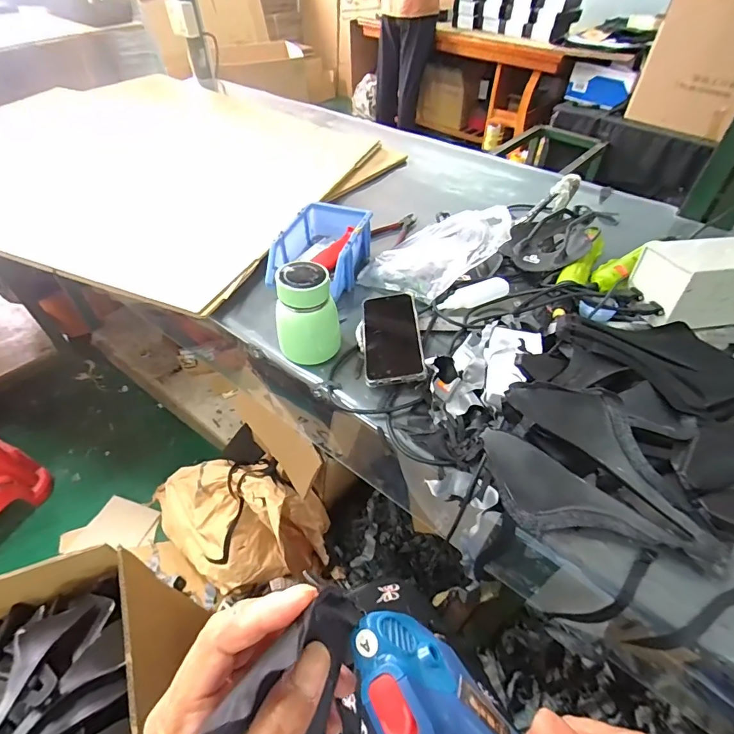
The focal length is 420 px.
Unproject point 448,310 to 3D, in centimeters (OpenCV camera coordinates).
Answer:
(12.4, -8.6, 64.0)

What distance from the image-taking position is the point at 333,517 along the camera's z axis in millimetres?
1078

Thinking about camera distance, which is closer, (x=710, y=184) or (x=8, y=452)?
(x=710, y=184)

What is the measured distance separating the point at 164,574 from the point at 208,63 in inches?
68.26

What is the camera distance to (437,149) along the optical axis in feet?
3.579

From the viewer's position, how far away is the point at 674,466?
1.479ft

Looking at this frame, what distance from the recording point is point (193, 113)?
4.705 feet

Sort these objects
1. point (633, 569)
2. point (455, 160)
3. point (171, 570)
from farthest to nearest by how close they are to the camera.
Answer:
1. point (171, 570)
2. point (455, 160)
3. point (633, 569)

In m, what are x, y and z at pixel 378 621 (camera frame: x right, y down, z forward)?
(0.005, 0.111, 0.184)

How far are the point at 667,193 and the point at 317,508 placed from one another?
2.417 meters

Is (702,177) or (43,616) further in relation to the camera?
(702,177)

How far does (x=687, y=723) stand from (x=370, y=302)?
100.6 centimetres

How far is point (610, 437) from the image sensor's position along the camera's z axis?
0.430 m

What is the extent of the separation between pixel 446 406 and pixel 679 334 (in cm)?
33.9

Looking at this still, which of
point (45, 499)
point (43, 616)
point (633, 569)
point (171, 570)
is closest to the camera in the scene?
point (633, 569)

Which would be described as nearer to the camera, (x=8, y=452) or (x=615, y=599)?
(x=615, y=599)

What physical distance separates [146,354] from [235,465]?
823 mm

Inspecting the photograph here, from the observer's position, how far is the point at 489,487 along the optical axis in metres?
0.440

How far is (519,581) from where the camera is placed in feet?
1.865

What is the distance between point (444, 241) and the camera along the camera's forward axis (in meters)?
0.636

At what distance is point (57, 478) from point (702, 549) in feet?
5.467

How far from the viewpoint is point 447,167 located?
3.436 feet

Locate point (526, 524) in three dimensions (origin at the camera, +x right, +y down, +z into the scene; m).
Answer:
(0.154, 0.152, 0.406)
